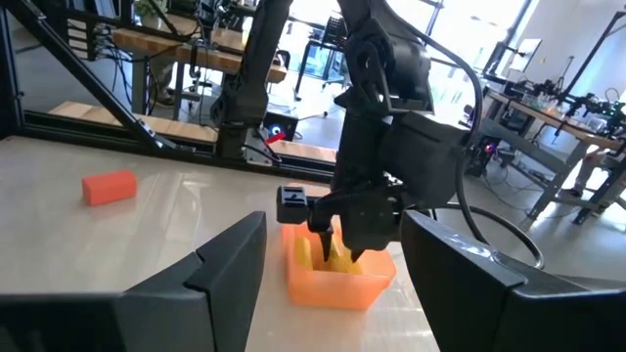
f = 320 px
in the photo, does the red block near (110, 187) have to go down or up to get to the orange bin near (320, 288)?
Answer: down
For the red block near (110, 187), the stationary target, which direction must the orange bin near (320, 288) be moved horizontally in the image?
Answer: left
